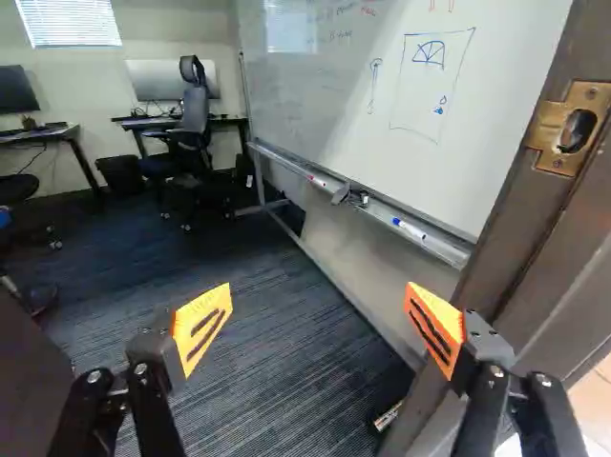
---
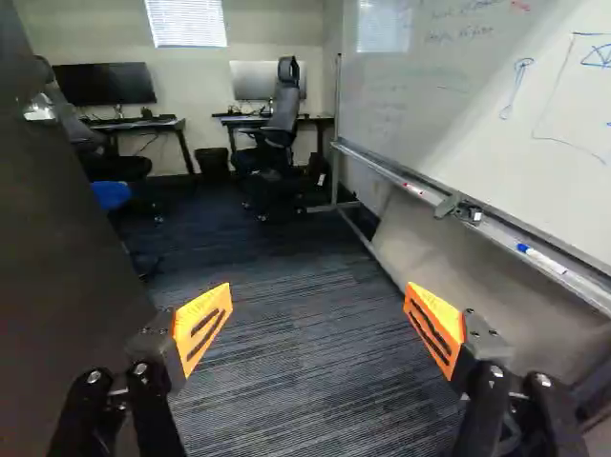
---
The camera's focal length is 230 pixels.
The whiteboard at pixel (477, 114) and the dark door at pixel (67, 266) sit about 126.0 cm from each other.
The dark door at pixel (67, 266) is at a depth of 59.2 cm.
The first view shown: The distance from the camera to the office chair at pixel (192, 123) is 183.0 cm.
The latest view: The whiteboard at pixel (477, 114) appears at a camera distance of 69.0 cm.
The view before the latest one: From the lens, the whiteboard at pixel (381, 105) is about 68.3 cm away.
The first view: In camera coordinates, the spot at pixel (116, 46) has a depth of 209.0 cm.
